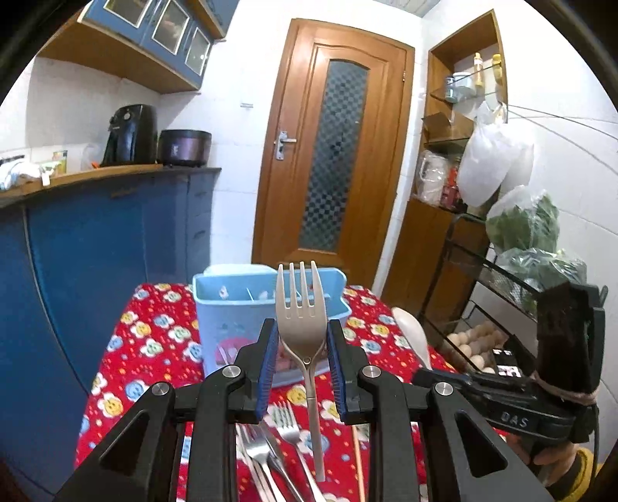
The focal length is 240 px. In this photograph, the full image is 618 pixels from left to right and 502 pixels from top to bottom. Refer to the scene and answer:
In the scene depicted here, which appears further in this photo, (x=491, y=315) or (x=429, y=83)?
(x=429, y=83)

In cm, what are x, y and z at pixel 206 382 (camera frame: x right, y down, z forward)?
(-3.5, 4.2, 7.2)

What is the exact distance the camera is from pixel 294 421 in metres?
0.24

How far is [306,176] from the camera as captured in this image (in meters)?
1.39

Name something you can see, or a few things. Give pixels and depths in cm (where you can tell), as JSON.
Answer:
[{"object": "pale fork", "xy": [301, 331], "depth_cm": 11.8}, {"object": "spoon", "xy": [411, 336], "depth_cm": 17.8}, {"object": "cooker", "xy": [184, 149], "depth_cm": 102.7}, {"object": "wooden door", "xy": [332, 155], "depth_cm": 135.3}, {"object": "wire rack", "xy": [502, 309]}, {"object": "air fryer", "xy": [129, 135], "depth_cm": 67.1}]

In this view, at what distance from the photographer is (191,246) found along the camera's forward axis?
1.20 m

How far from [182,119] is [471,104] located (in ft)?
5.89

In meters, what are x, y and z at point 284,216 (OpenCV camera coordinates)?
(-0.124, -0.300, 1.477)

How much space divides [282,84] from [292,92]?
0.09 m

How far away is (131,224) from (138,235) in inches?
2.28

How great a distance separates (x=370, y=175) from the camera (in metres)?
1.40

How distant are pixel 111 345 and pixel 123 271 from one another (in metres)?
0.45

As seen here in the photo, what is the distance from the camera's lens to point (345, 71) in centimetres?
112.7

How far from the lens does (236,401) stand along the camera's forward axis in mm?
68

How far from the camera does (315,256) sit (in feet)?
5.21

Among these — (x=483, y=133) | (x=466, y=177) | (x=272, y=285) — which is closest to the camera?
(x=272, y=285)

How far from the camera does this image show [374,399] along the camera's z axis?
68 millimetres

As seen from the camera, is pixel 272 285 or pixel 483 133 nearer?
pixel 272 285
